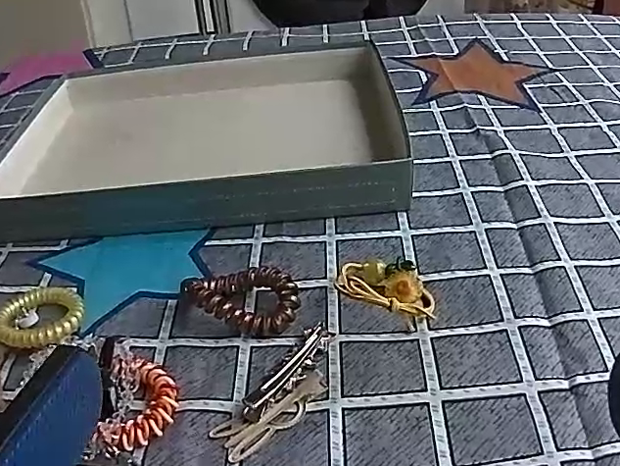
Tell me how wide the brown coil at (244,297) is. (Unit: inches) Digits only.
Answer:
2.0
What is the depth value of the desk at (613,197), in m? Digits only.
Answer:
0.367
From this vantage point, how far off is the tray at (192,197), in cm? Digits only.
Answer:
35.0
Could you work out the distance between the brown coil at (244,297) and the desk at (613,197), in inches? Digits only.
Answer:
9.4
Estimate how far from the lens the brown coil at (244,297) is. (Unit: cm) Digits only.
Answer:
31.3
